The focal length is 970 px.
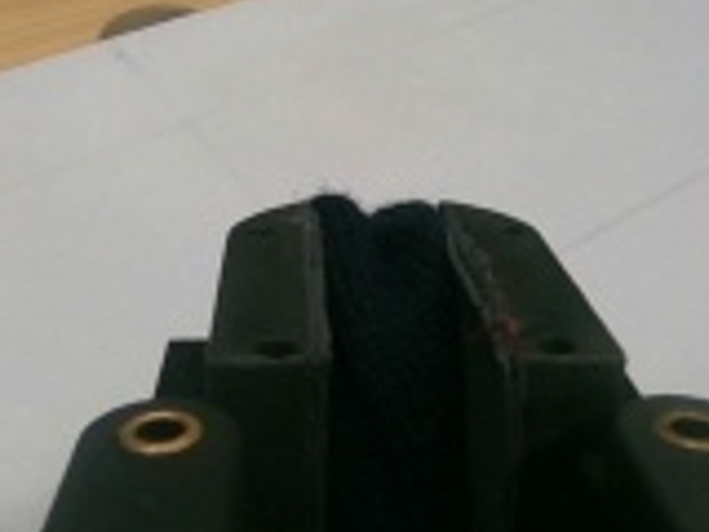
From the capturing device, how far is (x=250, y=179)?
0.953 feet

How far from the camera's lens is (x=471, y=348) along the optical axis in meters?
0.100

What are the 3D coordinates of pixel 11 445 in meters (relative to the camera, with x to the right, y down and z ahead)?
(-0.080, 0.042, 0.218)

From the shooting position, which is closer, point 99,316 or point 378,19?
point 99,316

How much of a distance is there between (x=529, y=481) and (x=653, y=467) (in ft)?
0.053

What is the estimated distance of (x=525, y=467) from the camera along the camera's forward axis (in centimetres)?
8.6

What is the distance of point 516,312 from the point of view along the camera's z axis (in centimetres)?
9.3

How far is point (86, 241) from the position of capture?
0.264 metres

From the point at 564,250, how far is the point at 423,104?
0.074m

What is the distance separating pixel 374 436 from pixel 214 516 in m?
0.033

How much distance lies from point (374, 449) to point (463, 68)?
26.5 centimetres

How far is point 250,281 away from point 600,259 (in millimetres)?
209

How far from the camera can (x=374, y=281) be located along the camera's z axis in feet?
0.360

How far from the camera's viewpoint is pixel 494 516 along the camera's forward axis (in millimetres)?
87

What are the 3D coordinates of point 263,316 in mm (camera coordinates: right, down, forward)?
(-9, 5, 93)

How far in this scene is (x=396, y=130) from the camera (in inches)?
12.49

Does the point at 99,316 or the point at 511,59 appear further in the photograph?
the point at 511,59

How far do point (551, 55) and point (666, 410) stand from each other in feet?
0.966

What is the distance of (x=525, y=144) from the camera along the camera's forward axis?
322mm

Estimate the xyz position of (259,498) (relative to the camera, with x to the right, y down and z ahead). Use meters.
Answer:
(-0.009, 0.021, 0.085)
